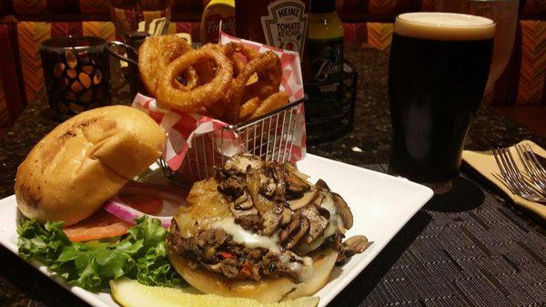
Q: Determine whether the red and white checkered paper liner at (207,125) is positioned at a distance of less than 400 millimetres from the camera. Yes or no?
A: no
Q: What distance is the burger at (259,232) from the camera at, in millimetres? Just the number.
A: 490
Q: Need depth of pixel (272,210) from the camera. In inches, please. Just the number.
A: 19.8
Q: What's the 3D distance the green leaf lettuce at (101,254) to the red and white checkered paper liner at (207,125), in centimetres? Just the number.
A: 13.0
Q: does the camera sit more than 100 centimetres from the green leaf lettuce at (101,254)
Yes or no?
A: no
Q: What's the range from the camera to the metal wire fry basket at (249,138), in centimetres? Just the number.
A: 60.9
